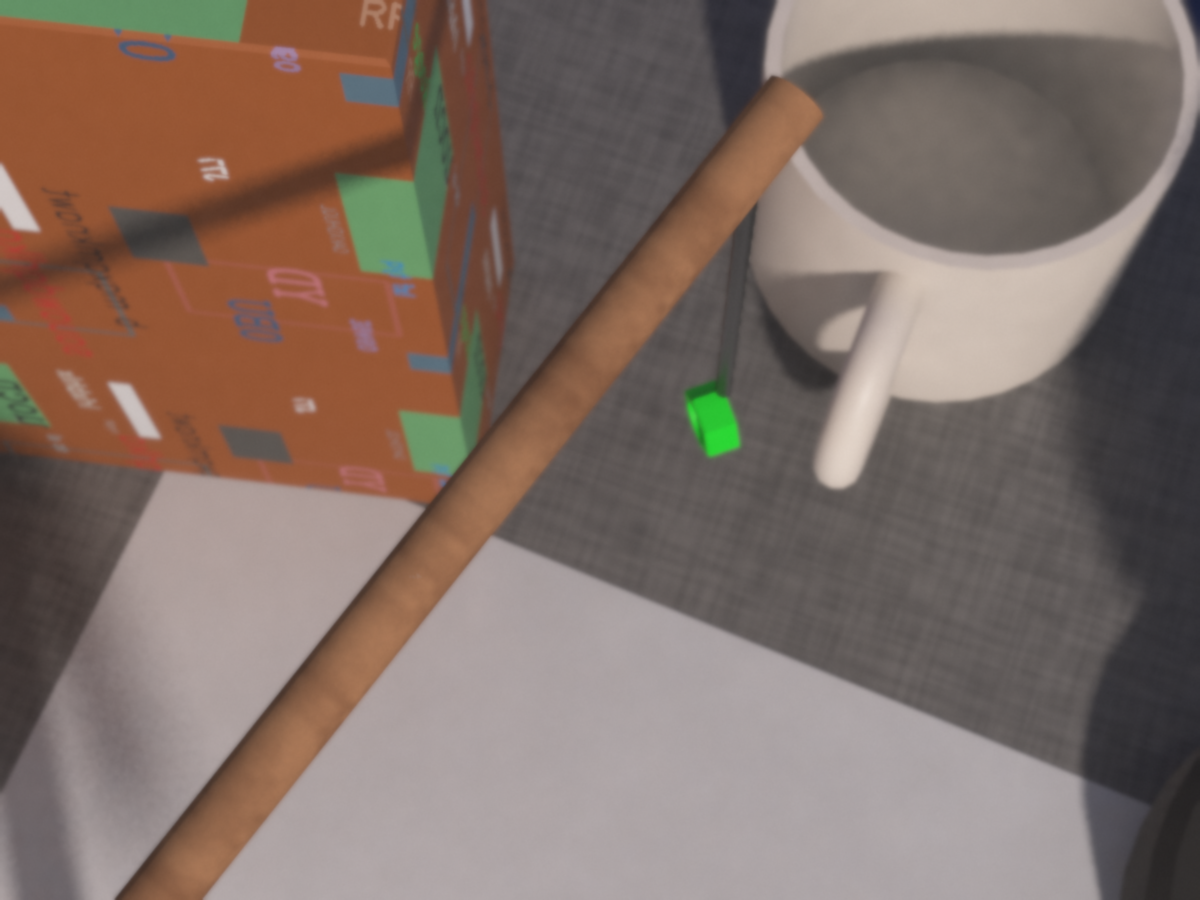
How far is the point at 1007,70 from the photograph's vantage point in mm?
539

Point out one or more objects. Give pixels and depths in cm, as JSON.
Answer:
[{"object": "mug", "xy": [966, 176], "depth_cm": 53.4}]

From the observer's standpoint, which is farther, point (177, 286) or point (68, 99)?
point (177, 286)

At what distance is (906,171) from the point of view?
1.752 ft

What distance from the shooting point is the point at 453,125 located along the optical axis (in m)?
0.392

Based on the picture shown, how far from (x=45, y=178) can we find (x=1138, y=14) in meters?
0.230

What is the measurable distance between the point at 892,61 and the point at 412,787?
0.198m

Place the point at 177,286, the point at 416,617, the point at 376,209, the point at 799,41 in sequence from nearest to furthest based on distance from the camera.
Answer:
the point at 416,617
the point at 376,209
the point at 177,286
the point at 799,41

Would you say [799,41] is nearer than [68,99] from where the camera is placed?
No

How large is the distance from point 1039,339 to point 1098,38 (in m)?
0.066

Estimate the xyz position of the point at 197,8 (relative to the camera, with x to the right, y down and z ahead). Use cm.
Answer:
(-5.4, -6.0, 31.9)

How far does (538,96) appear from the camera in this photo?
0.545 metres

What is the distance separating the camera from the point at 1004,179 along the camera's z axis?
1.750 feet

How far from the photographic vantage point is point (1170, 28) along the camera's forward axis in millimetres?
467

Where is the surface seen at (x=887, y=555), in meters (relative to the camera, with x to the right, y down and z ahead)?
(0.062, 0.023, 0.510)

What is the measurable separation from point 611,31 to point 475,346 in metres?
0.115

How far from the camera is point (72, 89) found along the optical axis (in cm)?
33.6

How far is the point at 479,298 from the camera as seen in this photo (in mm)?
466
